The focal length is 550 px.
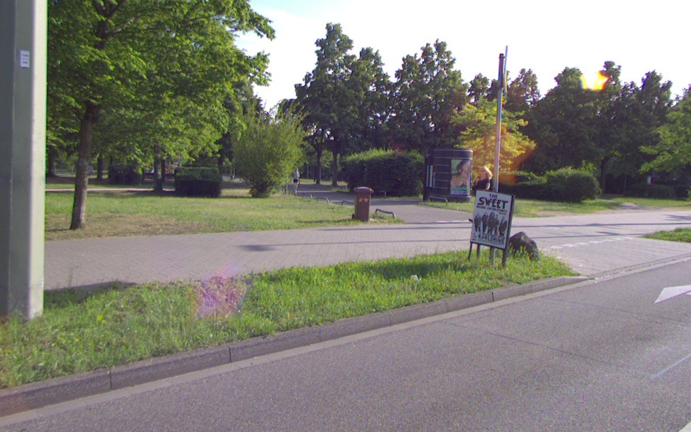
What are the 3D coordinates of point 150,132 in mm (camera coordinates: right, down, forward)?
(-4209, -1734, 11643)

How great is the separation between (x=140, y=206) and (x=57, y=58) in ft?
29.7

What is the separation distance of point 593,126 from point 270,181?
1474 inches

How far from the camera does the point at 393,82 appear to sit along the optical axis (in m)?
54.1

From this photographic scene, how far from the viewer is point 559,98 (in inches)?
2094

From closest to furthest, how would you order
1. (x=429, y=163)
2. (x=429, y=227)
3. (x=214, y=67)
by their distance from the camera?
(x=214, y=67) < (x=429, y=227) < (x=429, y=163)

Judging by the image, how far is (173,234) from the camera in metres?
10.4

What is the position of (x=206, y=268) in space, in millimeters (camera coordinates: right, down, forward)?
(-1880, 681, 7418)

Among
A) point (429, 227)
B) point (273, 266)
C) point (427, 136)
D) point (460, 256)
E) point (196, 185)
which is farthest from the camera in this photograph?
point (427, 136)

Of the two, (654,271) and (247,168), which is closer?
(654,271)

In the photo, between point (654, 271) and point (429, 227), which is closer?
point (654, 271)

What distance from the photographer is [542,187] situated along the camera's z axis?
3919 centimetres

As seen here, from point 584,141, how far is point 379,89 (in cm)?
1996

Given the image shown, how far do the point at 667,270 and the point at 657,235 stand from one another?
6.52 m

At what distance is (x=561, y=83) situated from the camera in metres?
53.7

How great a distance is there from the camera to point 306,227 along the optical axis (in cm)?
1274

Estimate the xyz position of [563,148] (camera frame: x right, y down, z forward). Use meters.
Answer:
(24.09, -7.23, 62.25)

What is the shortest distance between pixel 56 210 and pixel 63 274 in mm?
9786

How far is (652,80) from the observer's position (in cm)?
5748

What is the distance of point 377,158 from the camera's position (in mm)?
32267

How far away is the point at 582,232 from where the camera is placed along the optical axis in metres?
15.2

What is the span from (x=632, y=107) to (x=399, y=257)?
54255 millimetres
